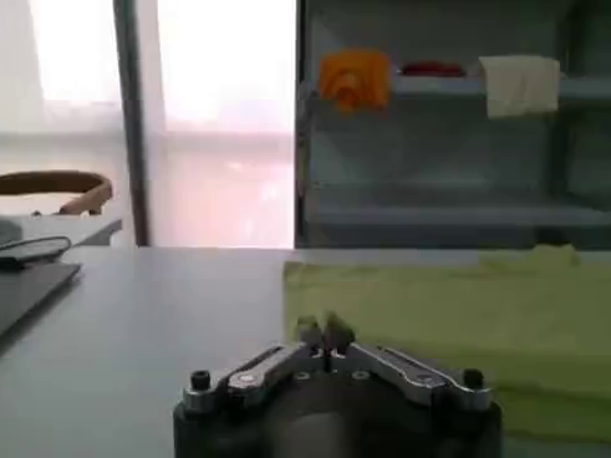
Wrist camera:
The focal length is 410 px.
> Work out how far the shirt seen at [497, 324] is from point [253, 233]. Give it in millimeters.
1455 mm.
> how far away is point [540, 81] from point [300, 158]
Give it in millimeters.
674 mm.
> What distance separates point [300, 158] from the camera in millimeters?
1038 mm.
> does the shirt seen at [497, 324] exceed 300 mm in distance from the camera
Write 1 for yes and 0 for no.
1
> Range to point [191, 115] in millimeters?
1682 mm.
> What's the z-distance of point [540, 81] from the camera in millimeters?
1096 mm.
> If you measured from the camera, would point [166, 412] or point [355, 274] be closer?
Point [166, 412].
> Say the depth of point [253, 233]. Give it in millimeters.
1796 mm.
